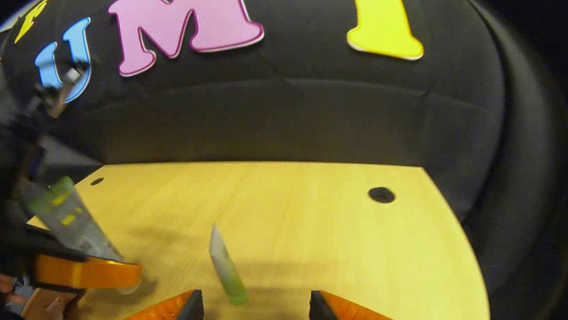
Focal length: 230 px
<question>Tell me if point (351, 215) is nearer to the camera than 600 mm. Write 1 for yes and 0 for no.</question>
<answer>1</answer>
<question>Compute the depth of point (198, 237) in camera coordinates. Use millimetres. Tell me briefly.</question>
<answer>Point (198, 237) sits about 319 mm away.</answer>
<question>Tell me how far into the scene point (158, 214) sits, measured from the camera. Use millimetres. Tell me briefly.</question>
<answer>The camera is 386 mm from point (158, 214).</answer>
